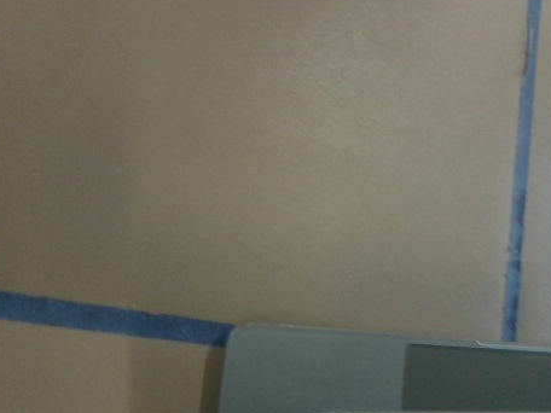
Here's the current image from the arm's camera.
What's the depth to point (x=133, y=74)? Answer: 235 millimetres from the camera.
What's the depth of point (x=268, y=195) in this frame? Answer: About 248 millimetres.
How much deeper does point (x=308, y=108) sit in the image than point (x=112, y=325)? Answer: I'd say 39 millimetres.
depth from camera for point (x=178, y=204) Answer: That's 234 millimetres.
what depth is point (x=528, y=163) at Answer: 303 millimetres from the camera.
